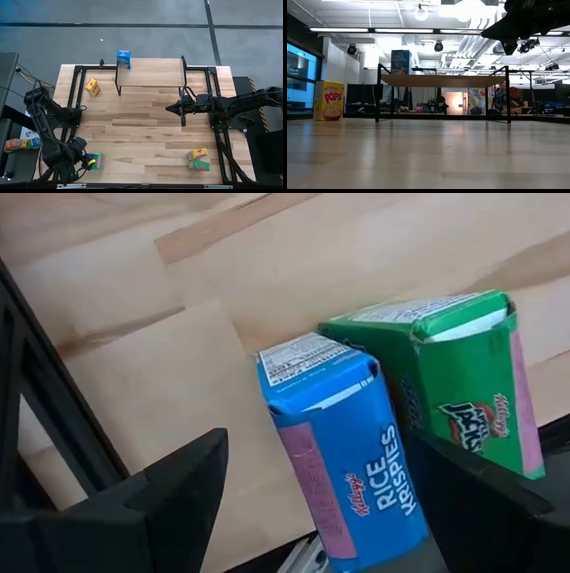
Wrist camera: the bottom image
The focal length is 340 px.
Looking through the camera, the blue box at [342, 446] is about 10.6 centimeters away.
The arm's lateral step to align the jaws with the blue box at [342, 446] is 0.6 centimeters right.
